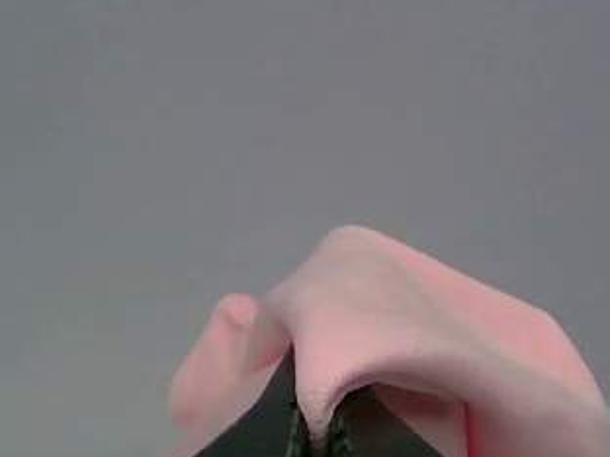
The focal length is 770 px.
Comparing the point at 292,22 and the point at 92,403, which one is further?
the point at 92,403

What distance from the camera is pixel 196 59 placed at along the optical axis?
48.8 cm

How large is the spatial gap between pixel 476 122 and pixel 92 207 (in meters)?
0.275

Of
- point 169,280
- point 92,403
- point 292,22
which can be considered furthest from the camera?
point 92,403

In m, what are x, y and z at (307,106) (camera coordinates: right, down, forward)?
(0.002, -0.080, 0.510)

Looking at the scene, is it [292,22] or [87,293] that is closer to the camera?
[292,22]

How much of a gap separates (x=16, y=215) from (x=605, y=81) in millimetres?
418

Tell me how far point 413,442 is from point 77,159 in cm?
47.3

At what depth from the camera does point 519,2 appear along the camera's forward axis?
47.1 cm

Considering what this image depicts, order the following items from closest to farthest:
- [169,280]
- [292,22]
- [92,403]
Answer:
[292,22] → [169,280] → [92,403]

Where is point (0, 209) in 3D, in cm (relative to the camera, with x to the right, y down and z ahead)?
(-21.6, -1.3, 55.3)

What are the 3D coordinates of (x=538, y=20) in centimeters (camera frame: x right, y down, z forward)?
(14.6, -13.0, 47.7)

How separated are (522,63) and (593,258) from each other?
0.612 ft

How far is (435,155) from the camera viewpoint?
534 millimetres

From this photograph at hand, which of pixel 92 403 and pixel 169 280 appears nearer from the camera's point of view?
pixel 169 280

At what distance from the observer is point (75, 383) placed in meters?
0.670

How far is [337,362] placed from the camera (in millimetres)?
115

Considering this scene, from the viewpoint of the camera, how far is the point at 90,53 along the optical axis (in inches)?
19.10

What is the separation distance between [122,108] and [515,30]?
25.7cm

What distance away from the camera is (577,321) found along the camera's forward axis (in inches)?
25.22

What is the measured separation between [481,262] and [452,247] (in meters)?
0.030

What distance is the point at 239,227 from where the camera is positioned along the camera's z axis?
1.865 ft

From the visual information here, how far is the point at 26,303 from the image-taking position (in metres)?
0.609
